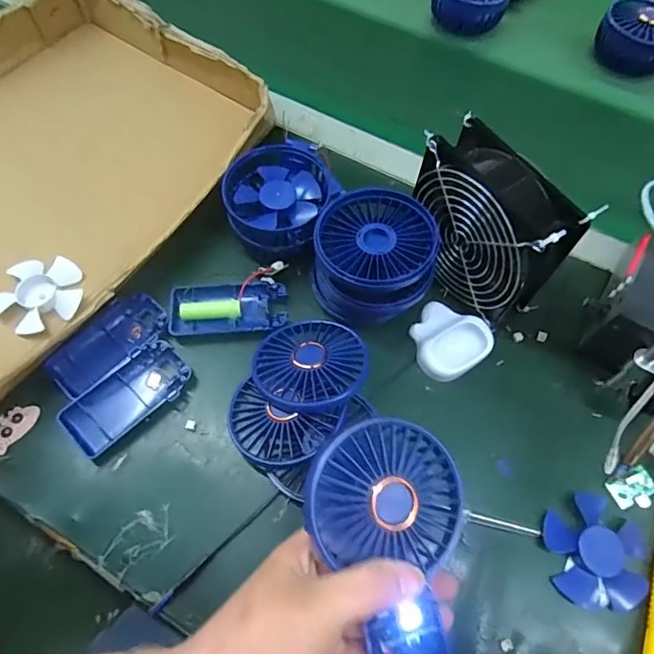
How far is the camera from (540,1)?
0.618 meters

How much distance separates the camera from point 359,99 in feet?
2.231

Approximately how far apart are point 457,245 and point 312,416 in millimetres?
169

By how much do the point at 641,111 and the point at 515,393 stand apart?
34.9 cm

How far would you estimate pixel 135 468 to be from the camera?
0.365 metres

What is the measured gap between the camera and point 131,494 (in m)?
0.355

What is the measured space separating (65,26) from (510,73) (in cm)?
49.9

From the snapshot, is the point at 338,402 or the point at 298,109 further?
the point at 298,109

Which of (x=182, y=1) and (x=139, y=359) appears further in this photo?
(x=182, y=1)

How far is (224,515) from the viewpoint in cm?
34.7

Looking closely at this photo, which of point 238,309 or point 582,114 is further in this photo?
point 582,114

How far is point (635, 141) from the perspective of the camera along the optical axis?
0.519 metres

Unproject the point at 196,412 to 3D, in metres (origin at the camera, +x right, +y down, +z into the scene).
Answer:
(-0.100, 0.065, 0.382)

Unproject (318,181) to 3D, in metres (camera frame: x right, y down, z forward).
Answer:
(-0.007, -0.126, 0.434)

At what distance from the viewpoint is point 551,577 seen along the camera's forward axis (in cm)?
33.0

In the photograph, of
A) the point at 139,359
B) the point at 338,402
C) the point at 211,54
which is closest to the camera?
the point at 338,402

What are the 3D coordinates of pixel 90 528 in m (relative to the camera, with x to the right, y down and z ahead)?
(-0.163, 0.139, 0.345)

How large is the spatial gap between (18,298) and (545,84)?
1.848 ft

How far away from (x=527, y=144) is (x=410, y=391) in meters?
0.353

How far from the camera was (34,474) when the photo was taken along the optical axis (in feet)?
1.182

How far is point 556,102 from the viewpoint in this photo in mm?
545

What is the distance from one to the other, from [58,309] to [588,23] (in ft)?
2.192

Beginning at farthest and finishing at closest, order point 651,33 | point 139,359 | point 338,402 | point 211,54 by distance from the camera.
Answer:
point 651,33 → point 211,54 → point 139,359 → point 338,402
